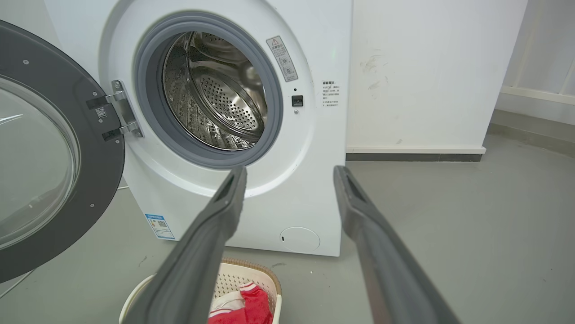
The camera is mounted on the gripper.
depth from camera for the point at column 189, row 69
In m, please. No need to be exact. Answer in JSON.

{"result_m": 0.84}

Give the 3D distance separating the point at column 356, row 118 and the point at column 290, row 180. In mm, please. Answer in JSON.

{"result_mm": 640}

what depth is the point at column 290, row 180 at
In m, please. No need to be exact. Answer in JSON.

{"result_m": 0.53}

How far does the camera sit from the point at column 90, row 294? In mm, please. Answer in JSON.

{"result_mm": 639}

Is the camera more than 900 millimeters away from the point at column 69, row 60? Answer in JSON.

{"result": false}

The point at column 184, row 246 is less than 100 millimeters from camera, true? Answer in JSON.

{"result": true}

